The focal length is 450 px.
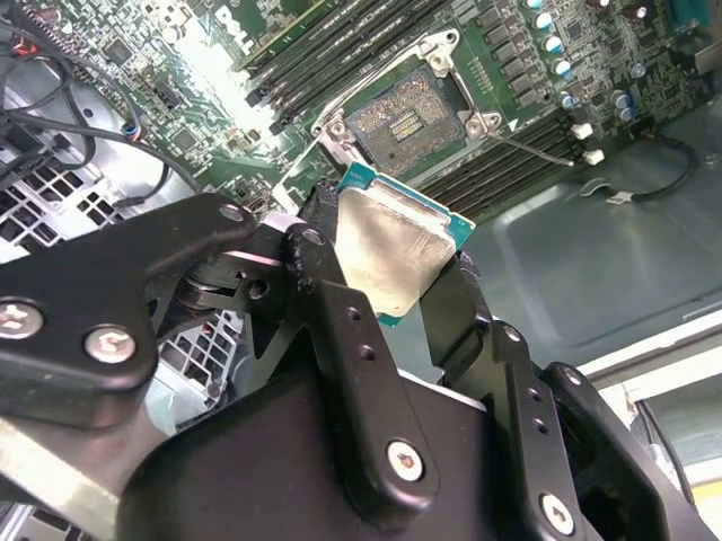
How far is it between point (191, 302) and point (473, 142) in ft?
0.747

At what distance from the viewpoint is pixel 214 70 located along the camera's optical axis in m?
0.262

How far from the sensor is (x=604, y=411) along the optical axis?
0.101 m

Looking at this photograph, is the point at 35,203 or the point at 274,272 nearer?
the point at 274,272

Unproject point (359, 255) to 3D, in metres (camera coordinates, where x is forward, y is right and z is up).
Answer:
(0.145, 0.000, 0.004)

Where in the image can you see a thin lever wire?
(529, 148)

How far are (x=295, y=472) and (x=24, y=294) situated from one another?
0.147ft

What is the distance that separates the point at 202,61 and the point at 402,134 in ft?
0.411

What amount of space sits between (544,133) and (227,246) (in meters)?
0.243

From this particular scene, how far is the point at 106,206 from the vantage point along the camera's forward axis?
0.317m

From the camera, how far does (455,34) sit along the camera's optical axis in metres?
0.247

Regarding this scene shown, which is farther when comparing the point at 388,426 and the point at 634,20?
the point at 634,20

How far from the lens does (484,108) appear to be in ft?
0.890

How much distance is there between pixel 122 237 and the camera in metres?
0.080

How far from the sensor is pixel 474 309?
0.127m

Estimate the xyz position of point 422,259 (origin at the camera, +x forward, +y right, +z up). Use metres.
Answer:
(0.149, 0.021, 0.003)

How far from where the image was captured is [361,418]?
0.065 metres

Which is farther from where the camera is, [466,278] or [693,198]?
[693,198]

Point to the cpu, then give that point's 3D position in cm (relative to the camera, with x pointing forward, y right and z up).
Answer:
(401, 241), at (14.6, 1.4, 0.9)
